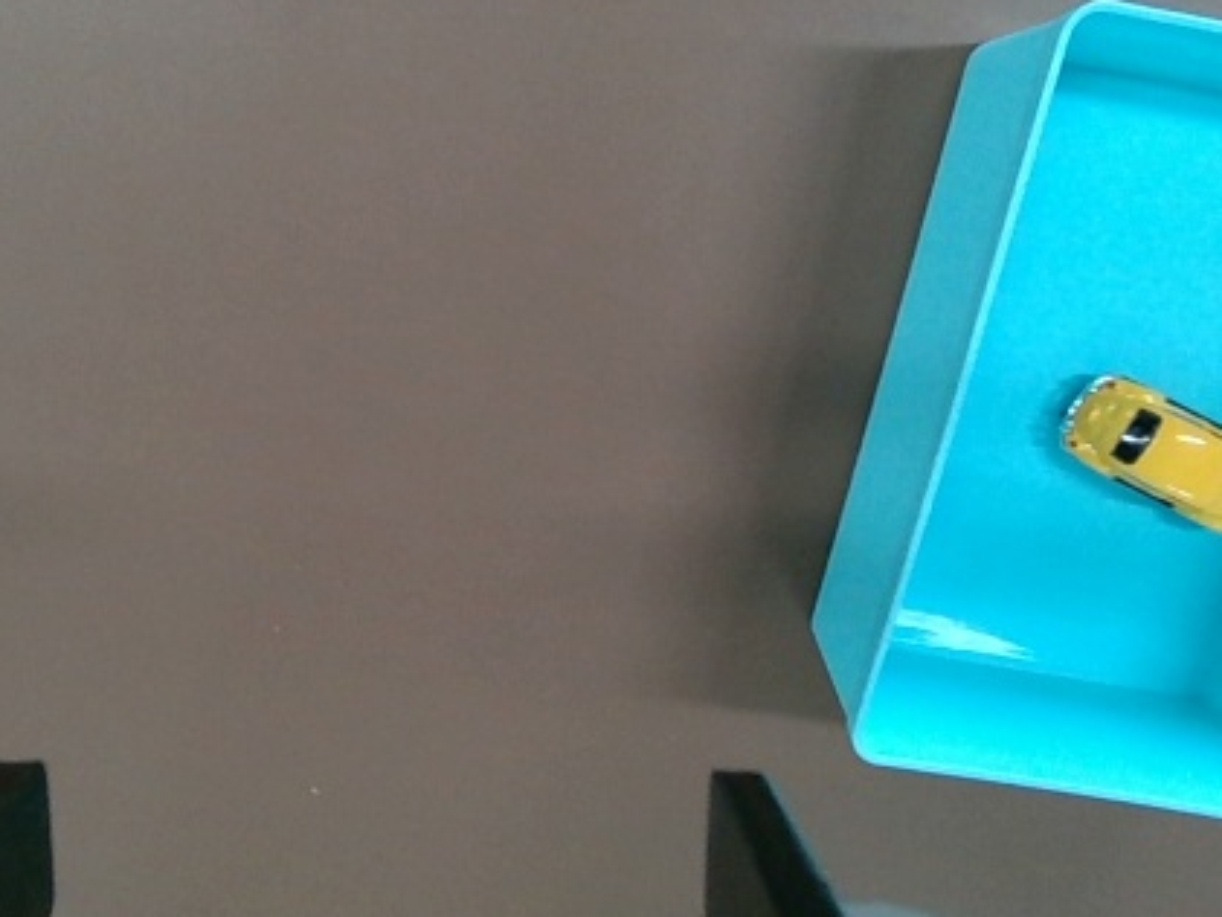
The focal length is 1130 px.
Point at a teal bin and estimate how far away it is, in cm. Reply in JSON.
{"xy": [1156, 210], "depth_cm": 52.9}
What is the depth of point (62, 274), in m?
0.540
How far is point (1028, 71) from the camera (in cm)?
43.0
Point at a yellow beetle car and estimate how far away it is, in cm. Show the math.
Pixel: (1130, 433)
Edges: (1149, 495), (1192, 409)
Apparent span = √((1192 − 1149)² + (495 − 409)²) = 96 px
Real span ≈ 4.5 cm
Depth = focal length × real span / apparent span = 1130 × 4.5 / 96 = 53.0 cm
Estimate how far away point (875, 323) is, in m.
0.544
